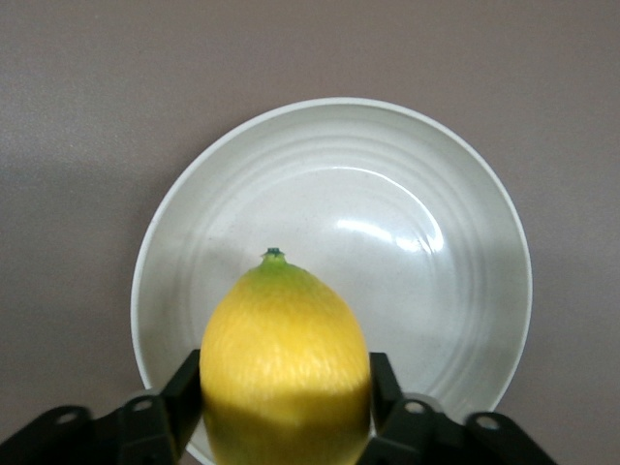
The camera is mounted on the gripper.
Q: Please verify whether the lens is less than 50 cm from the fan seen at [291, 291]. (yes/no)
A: not in frame
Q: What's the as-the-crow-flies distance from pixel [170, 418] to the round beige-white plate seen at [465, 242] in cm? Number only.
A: 16.0
